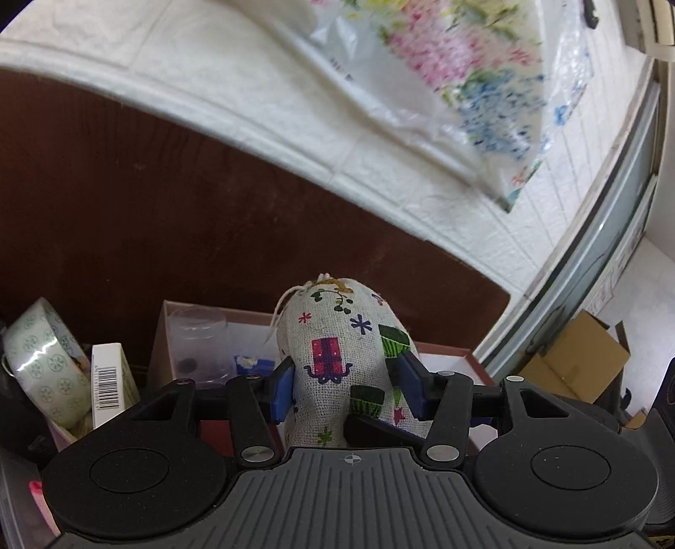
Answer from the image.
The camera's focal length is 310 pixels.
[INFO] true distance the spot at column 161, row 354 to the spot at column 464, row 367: 465 mm
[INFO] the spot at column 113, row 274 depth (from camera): 195 mm
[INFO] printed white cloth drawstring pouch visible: YES
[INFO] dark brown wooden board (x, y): column 211, row 237
